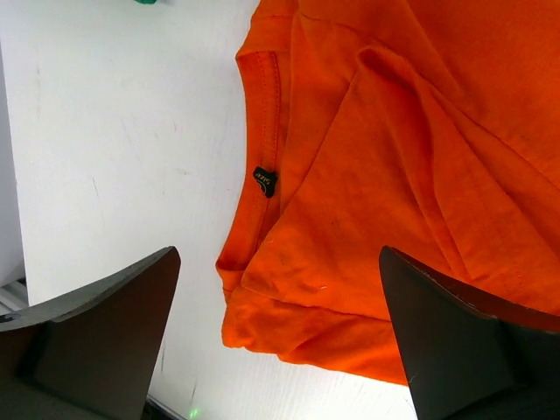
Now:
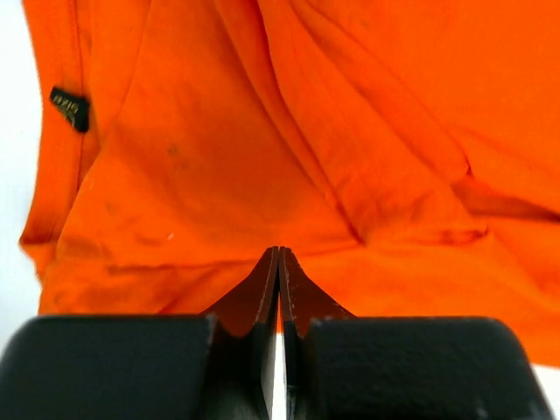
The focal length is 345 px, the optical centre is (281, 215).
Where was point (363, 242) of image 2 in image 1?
hidden
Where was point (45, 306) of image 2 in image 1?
[228, 318]
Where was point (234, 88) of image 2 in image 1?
[393, 182]
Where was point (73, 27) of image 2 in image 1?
[276, 126]
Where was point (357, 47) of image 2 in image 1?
[515, 158]
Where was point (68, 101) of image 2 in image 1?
[264, 177]
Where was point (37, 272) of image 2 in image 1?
[224, 289]
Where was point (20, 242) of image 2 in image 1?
[216, 265]
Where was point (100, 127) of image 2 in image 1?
[282, 196]
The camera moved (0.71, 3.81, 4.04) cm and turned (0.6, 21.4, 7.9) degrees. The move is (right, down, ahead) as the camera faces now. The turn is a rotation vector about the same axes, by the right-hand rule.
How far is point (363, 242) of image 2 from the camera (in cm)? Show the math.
Same point in image 1: hidden, so can't triangulate
Depth ~ 17.0 cm
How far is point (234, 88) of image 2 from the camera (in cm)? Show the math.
Same point in image 1: (393, 182)
Lens distortion: small
Without the rotation = (393, 182) rotated by (-0.6, -21.4, -7.9) degrees = (256, 181)
Disparity in y = 181 - 88 = 93 px
Pixels from centre = 181 - 215 = -34 px
Depth = (focal length * move down - pixels from centre * move ahead) / disparity = (345 * 3.81 - (-34) * 4.04) / 93 = (1314.45 - (-137.36)) / 93 = 1451.81 / 93 = 15.6 cm
